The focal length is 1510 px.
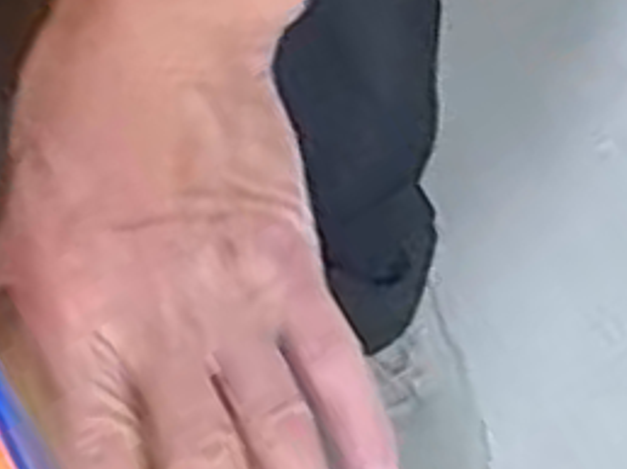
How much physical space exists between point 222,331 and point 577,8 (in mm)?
618

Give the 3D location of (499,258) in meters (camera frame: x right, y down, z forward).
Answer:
(0.110, 0.014, 0.886)

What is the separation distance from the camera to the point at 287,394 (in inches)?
15.77

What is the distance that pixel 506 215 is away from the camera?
899mm

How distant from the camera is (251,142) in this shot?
41.3 cm

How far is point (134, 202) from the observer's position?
399 mm

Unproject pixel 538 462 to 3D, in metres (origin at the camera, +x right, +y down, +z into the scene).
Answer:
(0.124, 0.126, 0.827)

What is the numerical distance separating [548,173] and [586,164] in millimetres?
25

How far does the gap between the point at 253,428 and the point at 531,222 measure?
524 mm

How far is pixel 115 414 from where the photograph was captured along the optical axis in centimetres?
39.2

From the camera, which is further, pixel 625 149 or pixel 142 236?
pixel 625 149

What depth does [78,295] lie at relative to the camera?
0.397m

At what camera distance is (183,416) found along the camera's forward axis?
39.2 cm

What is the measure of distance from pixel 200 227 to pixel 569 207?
20.74 inches

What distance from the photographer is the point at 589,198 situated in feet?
2.951

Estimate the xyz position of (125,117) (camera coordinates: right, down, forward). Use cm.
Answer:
(-4.9, -3.1, 40.0)

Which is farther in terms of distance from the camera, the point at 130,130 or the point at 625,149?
the point at 625,149

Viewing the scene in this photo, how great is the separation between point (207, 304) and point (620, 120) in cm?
57.2

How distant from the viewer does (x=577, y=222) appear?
0.893 metres

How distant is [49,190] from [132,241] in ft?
0.086
